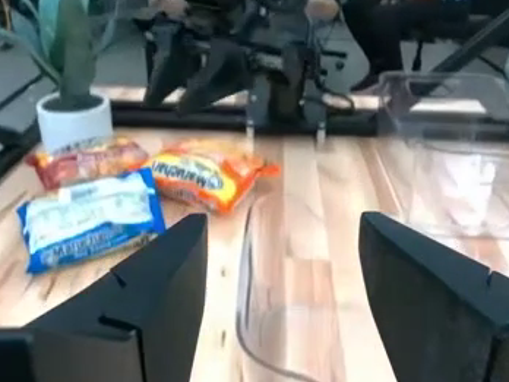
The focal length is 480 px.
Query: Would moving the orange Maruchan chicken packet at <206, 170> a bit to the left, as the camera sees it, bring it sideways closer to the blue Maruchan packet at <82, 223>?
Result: yes
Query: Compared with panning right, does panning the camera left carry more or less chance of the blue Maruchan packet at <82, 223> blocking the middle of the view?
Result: more
